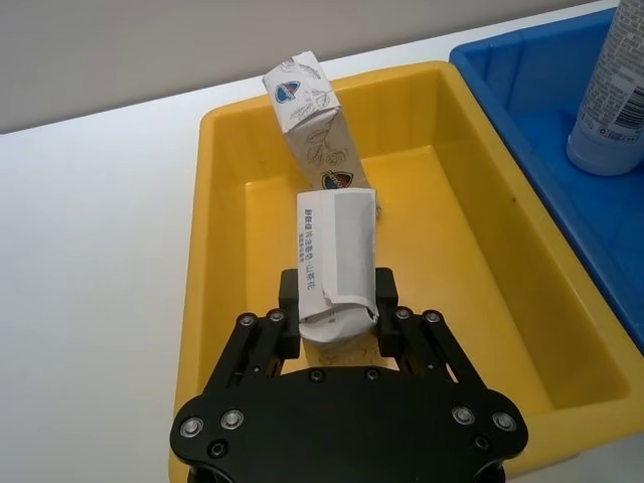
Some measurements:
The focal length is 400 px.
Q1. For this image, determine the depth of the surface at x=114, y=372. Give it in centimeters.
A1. approximately 25.2 cm

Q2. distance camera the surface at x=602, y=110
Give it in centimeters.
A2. approximately 24.3 cm

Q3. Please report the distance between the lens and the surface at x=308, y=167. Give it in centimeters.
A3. approximately 23.1 cm

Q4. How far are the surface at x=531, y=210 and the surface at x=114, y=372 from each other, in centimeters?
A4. approximately 26.3 cm

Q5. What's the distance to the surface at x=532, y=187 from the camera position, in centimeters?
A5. approximately 20.3 cm

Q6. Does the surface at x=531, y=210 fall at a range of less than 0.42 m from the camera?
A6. yes

